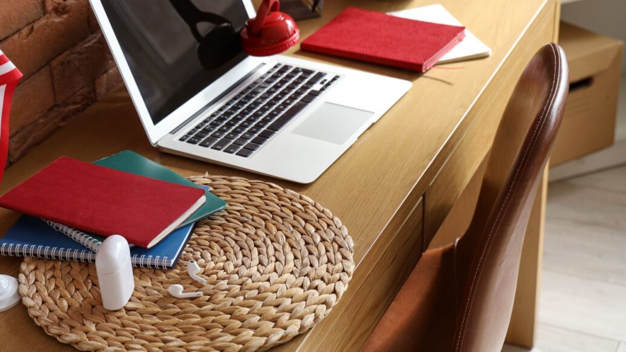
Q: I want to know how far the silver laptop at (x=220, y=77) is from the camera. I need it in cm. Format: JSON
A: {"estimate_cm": 143.2}
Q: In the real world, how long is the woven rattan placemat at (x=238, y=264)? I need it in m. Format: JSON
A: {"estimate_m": 0.311}
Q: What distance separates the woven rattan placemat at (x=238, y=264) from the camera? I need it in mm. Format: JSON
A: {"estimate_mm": 1124}
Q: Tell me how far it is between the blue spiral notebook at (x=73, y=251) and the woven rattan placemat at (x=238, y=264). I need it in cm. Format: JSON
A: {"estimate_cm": 16.3}
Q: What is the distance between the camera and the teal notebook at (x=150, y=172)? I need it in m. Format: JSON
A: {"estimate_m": 1.254}
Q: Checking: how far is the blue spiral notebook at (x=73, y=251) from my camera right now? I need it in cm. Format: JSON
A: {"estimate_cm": 113.4}
